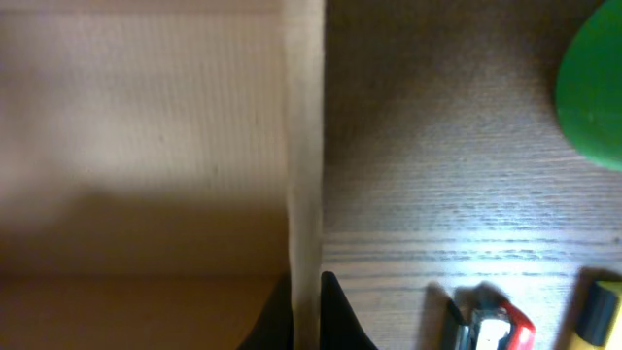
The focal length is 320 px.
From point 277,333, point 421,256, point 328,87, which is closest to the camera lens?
point 277,333

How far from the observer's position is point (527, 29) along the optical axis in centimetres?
14.4

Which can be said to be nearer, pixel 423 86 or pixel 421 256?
pixel 423 86

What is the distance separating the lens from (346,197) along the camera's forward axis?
0.163m

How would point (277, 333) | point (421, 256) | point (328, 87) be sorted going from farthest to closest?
point (421, 256) > point (328, 87) > point (277, 333)

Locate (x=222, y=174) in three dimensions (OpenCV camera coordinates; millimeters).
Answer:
(-45, -1, 158)

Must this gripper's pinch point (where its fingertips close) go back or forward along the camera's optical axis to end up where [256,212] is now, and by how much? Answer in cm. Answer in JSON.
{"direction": "forward", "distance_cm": 6.7}

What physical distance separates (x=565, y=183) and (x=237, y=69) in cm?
17.3

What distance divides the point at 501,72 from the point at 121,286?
22.7cm

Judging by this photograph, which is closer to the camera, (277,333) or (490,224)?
(277,333)

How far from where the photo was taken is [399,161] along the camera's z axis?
0.520ft

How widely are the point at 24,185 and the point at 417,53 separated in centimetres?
20.8

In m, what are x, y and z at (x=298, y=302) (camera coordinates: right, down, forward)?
(-0.003, 0.029, 0.072)

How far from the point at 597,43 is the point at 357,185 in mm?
116

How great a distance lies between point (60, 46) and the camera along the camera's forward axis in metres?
0.143

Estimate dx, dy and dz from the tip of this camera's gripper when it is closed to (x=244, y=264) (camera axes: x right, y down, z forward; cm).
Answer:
(-3.6, 1.5, 7.7)

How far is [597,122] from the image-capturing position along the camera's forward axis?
130 mm

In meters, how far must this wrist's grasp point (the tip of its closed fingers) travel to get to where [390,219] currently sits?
0.083

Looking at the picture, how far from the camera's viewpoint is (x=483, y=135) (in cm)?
15.5

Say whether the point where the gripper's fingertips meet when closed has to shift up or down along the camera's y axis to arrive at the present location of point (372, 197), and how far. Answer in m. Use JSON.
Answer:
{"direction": "up", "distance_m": 0.023}

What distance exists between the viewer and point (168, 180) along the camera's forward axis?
0.160 m

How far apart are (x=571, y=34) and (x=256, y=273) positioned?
0.638ft

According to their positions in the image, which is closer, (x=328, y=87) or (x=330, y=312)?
(x=330, y=312)

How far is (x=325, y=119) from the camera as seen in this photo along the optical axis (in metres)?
0.153

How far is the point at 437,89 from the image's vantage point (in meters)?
0.150

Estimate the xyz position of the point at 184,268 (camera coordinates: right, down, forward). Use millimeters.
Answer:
(-71, 52, 176)
